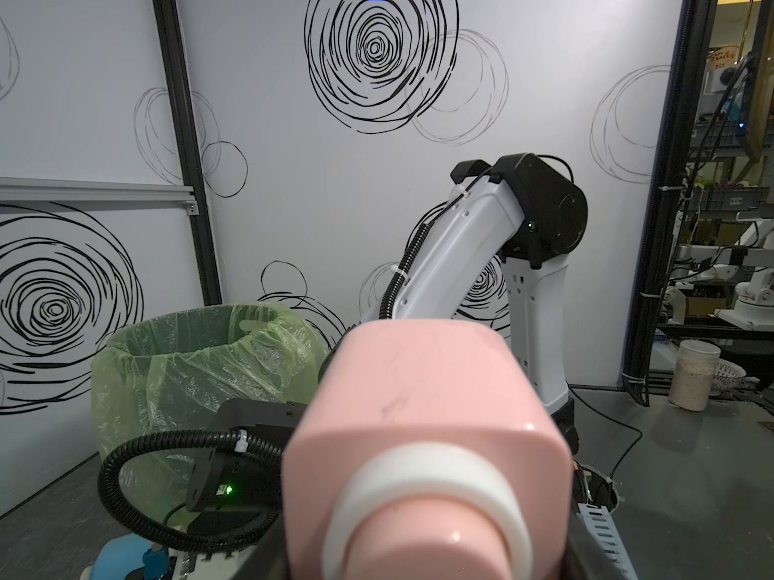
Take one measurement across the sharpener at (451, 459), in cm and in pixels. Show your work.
True span: about 5.6 cm
Edges: (283, 459), (570, 459)
Span in the image = 570 - 283 = 287 px
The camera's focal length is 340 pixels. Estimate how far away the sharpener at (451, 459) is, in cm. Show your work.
Depth = focal length * true span / span in the image = 340 * 5.6 / 287 = 6.6 cm
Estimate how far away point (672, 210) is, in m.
0.645
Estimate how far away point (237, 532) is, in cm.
7.2
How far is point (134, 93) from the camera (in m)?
0.666
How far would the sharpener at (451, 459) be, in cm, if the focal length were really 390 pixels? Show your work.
Depth = focal length * true span / span in the image = 390 * 5.6 / 287 = 7.6 cm
